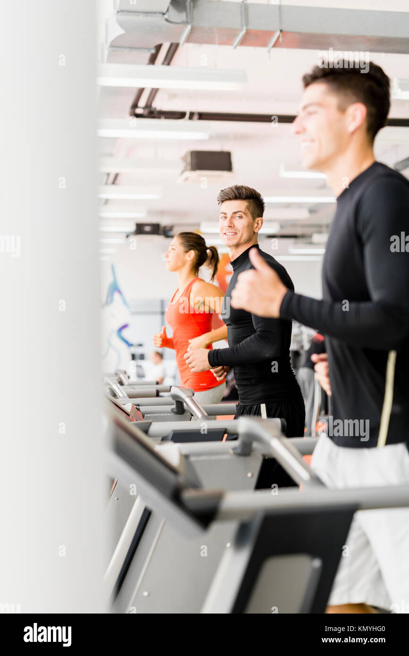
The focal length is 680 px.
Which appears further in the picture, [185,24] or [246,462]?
[185,24]

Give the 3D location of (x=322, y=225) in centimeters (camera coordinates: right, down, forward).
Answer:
(236, -205, 1349)

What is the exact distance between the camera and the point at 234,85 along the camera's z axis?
4617mm

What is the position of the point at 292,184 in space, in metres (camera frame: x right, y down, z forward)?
(1.38, -2.25, 10.59)

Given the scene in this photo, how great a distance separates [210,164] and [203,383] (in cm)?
439

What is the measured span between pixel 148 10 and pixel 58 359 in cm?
367

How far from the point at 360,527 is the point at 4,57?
1072 millimetres

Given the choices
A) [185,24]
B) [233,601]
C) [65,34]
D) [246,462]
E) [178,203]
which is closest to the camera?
[65,34]

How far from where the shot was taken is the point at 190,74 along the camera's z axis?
4.53 metres

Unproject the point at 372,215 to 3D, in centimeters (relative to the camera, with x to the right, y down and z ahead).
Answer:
(32, -21, 128)

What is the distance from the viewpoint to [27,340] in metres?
0.80

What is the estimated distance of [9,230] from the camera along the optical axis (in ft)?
2.64

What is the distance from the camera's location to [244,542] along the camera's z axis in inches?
43.6

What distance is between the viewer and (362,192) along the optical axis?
131 cm

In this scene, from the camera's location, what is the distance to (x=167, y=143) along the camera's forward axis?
8.62 meters

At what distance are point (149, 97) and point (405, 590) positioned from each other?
634 cm

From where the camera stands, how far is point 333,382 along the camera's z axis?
1.41 meters

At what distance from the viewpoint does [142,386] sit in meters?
4.68

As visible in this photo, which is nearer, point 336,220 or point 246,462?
point 336,220

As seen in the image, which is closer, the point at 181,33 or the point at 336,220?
the point at 336,220

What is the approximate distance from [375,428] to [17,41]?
934 mm

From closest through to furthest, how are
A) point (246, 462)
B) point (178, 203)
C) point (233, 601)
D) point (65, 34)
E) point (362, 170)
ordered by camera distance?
point (65, 34)
point (233, 601)
point (362, 170)
point (246, 462)
point (178, 203)

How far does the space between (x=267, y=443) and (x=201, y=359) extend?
1.30m
